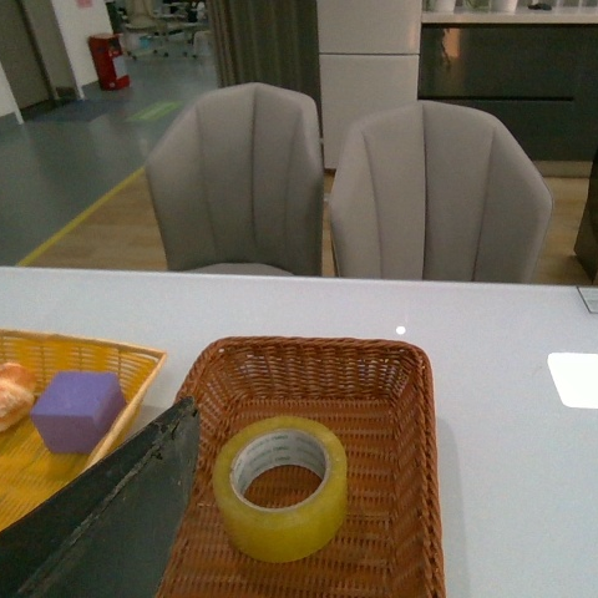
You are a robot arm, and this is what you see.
Query: What's the approach-axis offset to the tape at (280, 488) from the fingertips? [cm] Number only.
Result: 24.0
Query: Looking at the image, how far left or right of the fingertips is the tape at (280, 488)? [cm] Number only. Use signs: + is left.
Result: 8.7
Query: vertical gripper-frame offset to the tape at (280, 488)? [cm] Number only. Use signs: + is up.
Result: -31.3
